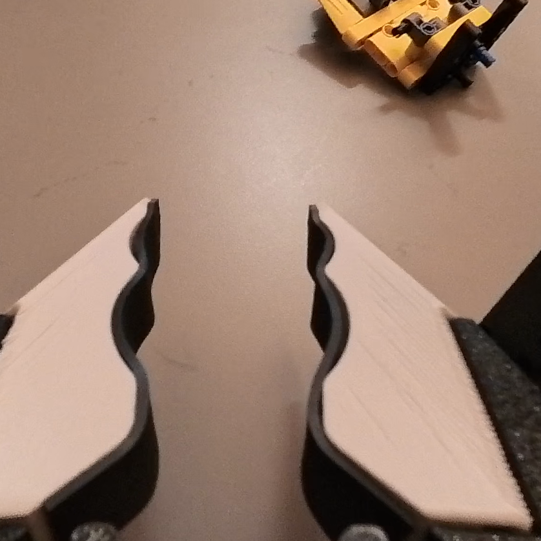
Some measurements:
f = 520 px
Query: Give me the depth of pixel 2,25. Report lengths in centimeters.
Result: 26.7 cm
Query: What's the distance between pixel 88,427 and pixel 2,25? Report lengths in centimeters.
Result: 27.6 cm
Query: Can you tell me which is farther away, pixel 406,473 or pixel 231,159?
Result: pixel 231,159
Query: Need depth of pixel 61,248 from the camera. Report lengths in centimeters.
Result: 20.2 cm
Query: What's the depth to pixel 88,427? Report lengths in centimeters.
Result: 7.2 cm
